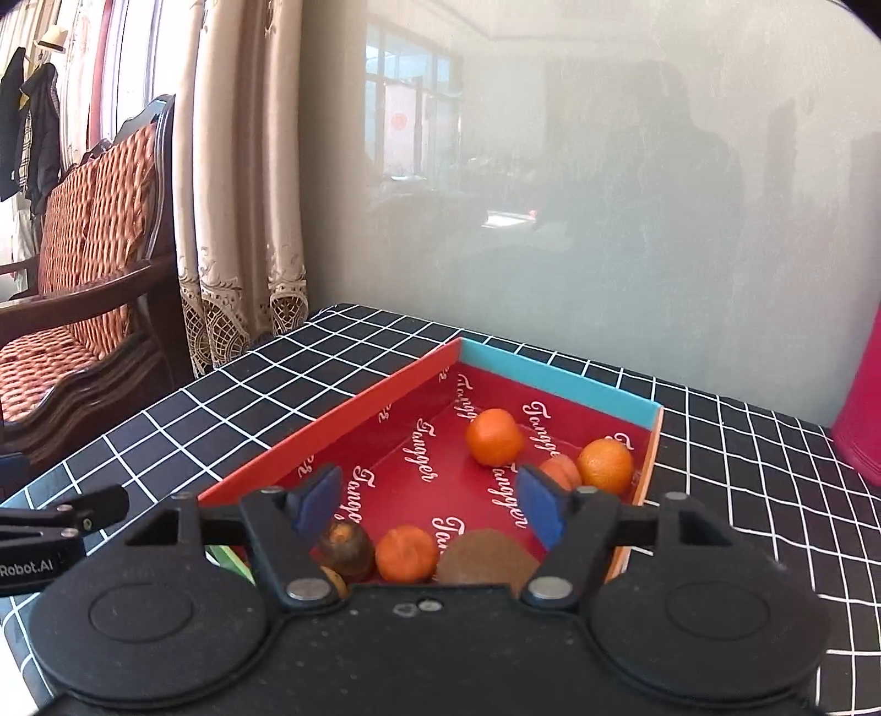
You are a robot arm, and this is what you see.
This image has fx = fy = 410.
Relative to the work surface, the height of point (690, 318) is 6.5 cm.
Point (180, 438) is 0.0 cm above the work surface.
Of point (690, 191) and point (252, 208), point (690, 191) is higher.
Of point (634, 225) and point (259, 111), point (259, 111) is higher.
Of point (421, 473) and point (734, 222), point (421, 473) is lower.
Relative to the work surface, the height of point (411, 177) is 17.4 cm.
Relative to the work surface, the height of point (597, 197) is 17.4 cm.
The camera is 19.0 cm above the work surface.
